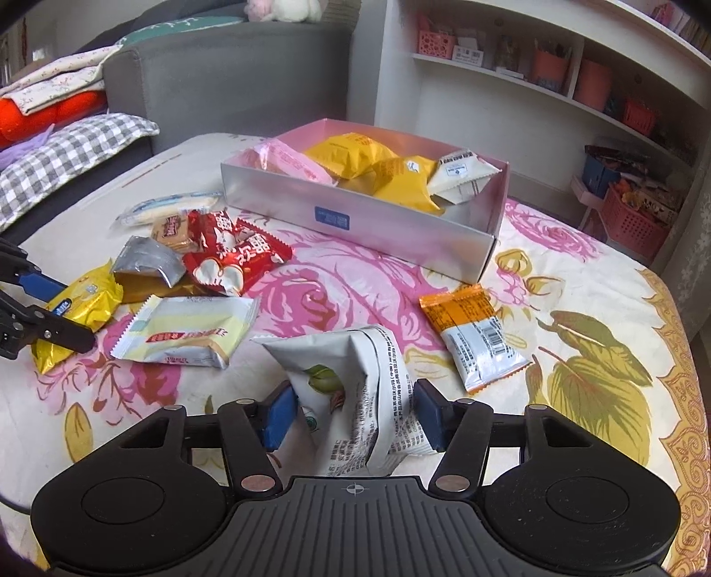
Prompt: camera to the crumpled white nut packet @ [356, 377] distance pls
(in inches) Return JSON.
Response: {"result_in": 4.4}

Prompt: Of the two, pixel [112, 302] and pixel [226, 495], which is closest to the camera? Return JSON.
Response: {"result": "pixel [226, 495]"}

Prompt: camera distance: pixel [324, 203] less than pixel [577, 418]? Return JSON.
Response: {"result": false}

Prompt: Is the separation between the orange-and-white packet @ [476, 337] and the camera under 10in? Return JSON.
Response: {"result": true}

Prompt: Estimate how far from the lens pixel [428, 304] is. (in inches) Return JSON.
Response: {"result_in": 8.4}

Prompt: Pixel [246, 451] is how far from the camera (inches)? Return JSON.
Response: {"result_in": 2.6}

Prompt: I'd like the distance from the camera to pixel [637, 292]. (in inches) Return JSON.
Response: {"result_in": 10.4}

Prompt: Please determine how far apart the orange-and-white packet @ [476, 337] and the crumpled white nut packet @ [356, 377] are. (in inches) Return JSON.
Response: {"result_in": 4.2}

